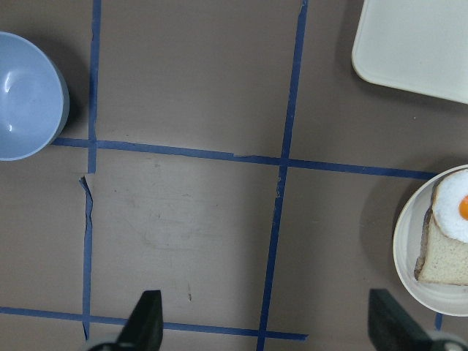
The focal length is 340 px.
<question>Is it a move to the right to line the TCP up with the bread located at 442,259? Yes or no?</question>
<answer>Yes.</answer>
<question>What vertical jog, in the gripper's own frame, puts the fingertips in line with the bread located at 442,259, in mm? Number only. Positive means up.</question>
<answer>-78</answer>
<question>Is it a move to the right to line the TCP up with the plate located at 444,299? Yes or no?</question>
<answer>Yes.</answer>
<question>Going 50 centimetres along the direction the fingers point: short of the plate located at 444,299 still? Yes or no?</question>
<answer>No.</answer>
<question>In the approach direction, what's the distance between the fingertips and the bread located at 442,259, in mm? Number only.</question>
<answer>264</answer>
